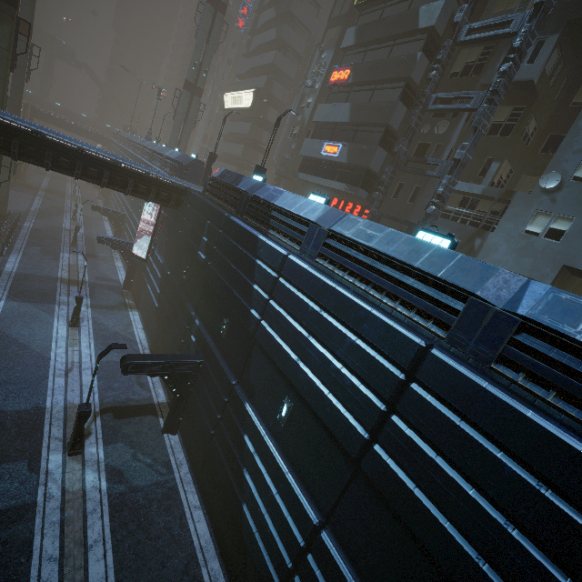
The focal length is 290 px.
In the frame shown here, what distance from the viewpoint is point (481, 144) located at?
19.5 metres

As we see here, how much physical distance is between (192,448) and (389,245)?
13809 millimetres

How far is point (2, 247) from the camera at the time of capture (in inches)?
995

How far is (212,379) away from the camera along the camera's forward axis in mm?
13805

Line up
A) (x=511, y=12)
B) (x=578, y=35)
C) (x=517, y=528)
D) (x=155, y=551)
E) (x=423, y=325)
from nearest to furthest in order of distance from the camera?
(x=517, y=528), (x=423, y=325), (x=155, y=551), (x=578, y=35), (x=511, y=12)

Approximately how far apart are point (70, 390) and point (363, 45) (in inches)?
1242

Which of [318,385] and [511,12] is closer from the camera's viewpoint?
[318,385]

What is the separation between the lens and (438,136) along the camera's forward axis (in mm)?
20266

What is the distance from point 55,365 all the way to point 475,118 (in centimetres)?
2812

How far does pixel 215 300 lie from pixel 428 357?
36.6 feet

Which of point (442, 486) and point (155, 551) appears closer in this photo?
point (442, 486)

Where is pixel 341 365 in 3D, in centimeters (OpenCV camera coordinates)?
(145, 213, 836)

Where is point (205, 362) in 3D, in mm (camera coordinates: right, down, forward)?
(-4280, 3593, 14648)

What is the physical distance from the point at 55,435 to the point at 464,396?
1688 cm

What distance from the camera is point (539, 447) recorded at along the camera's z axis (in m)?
4.91

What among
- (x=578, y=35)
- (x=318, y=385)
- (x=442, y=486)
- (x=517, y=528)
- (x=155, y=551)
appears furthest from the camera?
(x=578, y=35)

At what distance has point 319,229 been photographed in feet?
33.9

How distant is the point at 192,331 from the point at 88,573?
9.82 metres

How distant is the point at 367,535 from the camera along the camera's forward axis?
23.6ft

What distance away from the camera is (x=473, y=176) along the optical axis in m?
19.6

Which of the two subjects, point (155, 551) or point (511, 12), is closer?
point (155, 551)

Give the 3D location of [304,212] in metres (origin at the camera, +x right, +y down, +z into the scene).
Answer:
(0.52, -3.09, 11.42)

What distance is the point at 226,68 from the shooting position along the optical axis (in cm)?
5847
